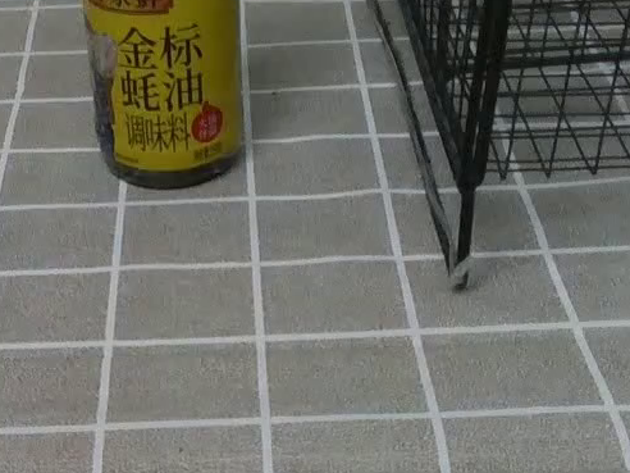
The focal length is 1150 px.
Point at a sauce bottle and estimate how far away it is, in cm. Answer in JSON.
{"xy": [161, 67], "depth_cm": 40.4}
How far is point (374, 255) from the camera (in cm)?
39.8
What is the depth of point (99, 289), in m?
0.392
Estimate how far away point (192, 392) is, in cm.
35.2
